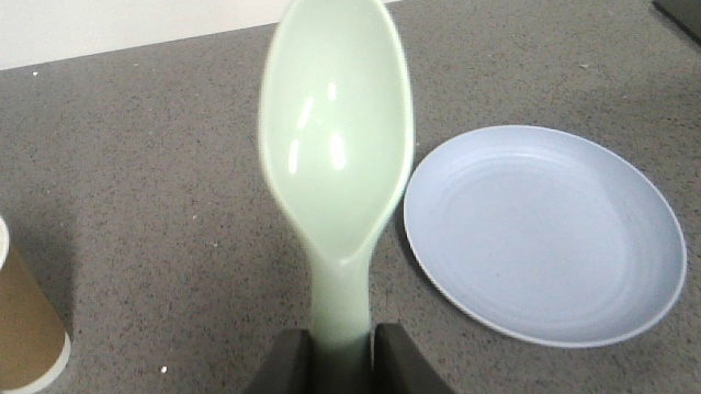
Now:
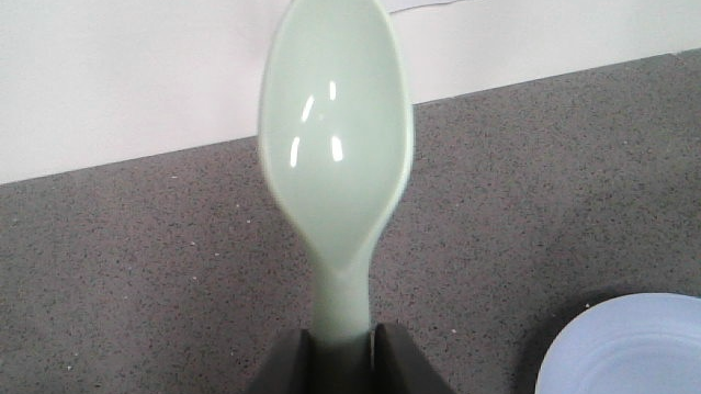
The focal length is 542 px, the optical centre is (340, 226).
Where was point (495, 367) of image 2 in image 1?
hidden
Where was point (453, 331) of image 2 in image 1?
hidden
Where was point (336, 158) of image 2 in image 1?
moved
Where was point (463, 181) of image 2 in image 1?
hidden
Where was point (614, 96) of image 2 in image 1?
[510, 3]
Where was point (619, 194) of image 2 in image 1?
[502, 73]
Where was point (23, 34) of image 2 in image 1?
out of view
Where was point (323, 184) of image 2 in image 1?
moved
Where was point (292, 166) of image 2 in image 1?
moved
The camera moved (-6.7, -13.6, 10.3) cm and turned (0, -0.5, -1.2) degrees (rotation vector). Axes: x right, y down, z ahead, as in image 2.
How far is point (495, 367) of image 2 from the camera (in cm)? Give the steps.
Same point in image 1: hidden, so can't triangulate
Estimated depth ≈ 39.7 cm
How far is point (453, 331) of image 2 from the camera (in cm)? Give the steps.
Same point in image 1: hidden, so can't triangulate
Estimated depth ≈ 41.5 cm
